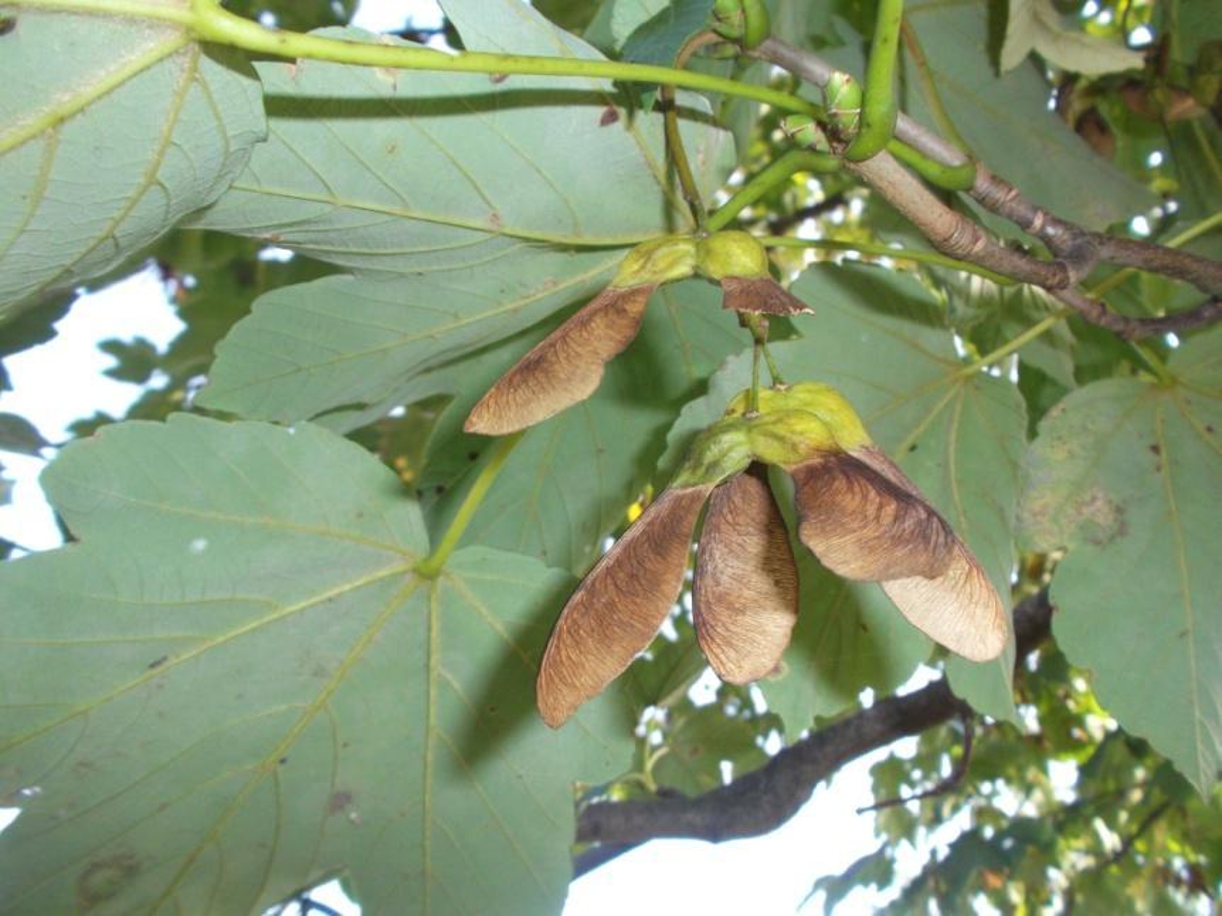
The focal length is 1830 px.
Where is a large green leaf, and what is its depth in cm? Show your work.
Pixel: (926, 444)
Endpoints: (888, 691), (892, 274)
Apparent size = √((892 - 888)² + (691 - 274)²) = 417 px
Actual size ≈ 6.7 cm
Depth = focal length × actual size / apparent size = 1830 × 6.7 / 417 = 29.4 cm
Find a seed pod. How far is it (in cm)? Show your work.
Pixel: (618, 606)
Endpoints: (545, 719), (706, 484)
Apparent size = √((706 - 545)² + (719 - 484)²) = 285 px
Actual size ≈ 3.4 cm
Depth = focal length × actual size / apparent size = 1830 × 3.4 / 285 = 21.8 cm
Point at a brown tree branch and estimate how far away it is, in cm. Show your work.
Pixel: (790, 766)
Endpoints: (577, 868), (1045, 634)
Apparent size = √((1045 - 577)² + (868 - 634)²) = 523 px
Actual size ≈ 11.8 cm
Depth = focal length × actual size / apparent size = 1830 × 11.8 / 523 = 41.3 cm
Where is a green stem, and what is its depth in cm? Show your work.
Pixel: (885, 253)
Endpoints: (763, 238), (1012, 281)
Apparent size = √((1012 - 763)² + (281 - 238)²) = 253 px
Actual size ≈ 3.8 cm
Depth = focal length × actual size / apparent size = 1830 × 3.8 / 253 = 27.5 cm
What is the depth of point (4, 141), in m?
0.227
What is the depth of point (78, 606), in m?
0.275
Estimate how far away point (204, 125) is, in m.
0.238
